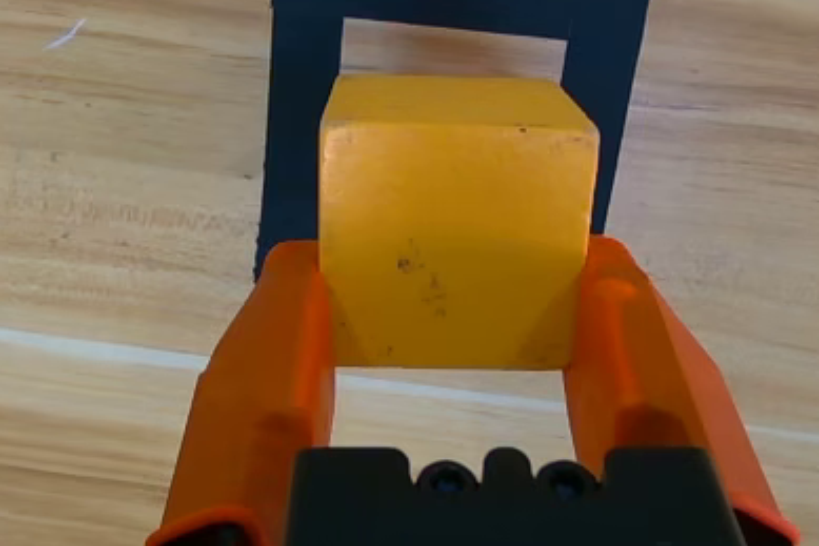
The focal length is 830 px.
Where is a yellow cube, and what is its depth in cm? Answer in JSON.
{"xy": [457, 182], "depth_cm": 12.1}
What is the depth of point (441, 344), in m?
0.131
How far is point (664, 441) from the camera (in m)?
0.099
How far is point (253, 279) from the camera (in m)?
0.254
